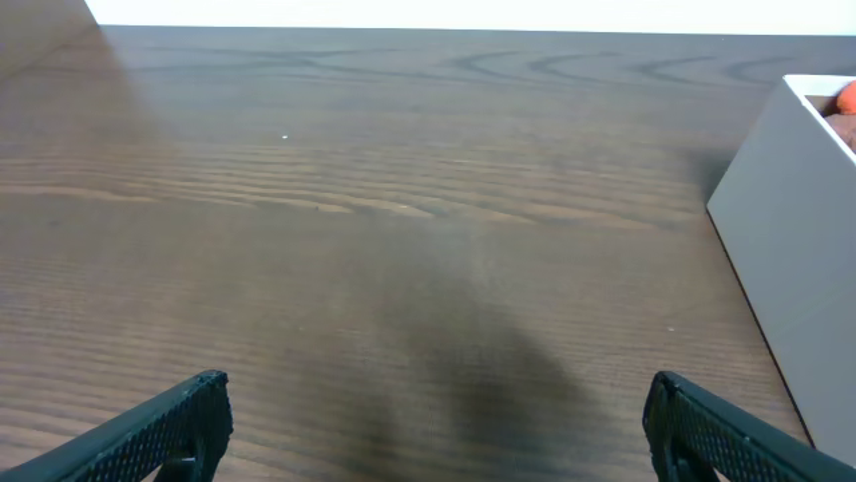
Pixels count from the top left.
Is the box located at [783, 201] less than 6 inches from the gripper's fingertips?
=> no
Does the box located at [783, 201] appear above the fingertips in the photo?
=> yes
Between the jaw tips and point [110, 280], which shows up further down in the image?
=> the jaw tips
